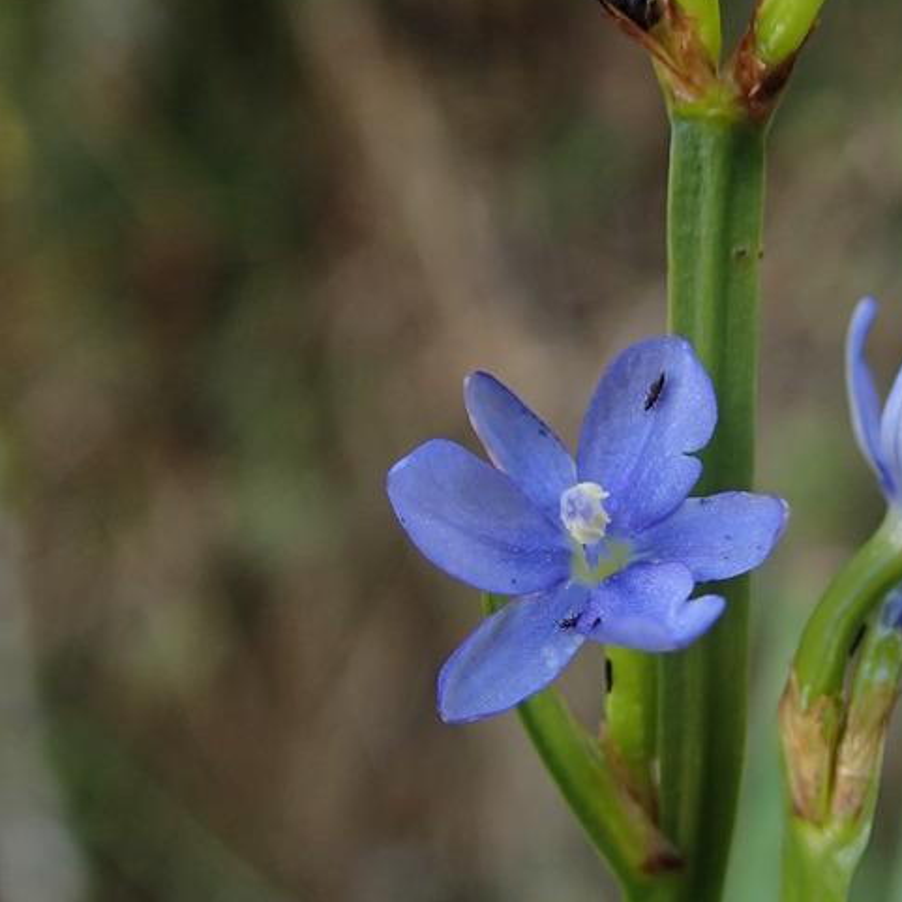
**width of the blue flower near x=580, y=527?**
18 millimeters

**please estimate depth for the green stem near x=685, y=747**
89 millimeters

